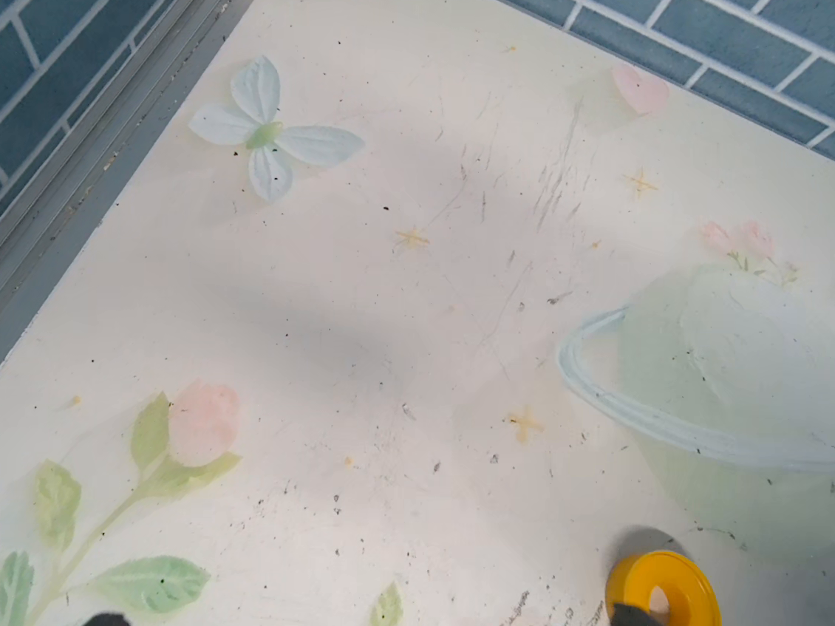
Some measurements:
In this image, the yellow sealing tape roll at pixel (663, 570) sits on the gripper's right.
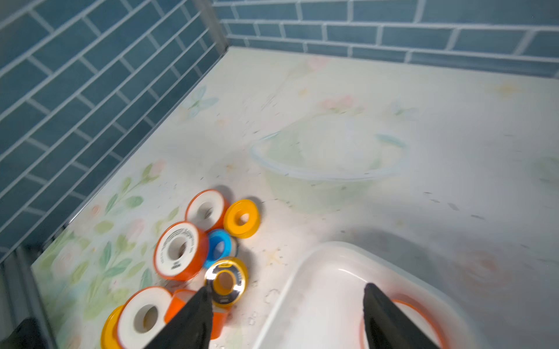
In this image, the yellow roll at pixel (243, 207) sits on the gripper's left.
